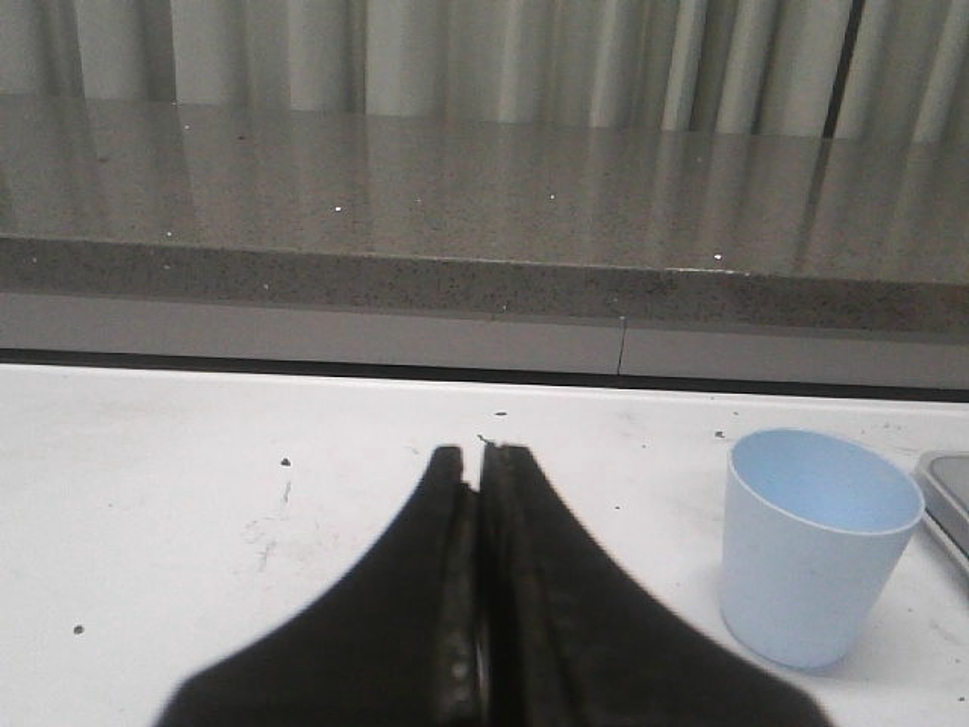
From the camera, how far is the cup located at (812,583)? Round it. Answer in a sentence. The distance from the camera to the cup located at (812,583) is 30 centimetres.
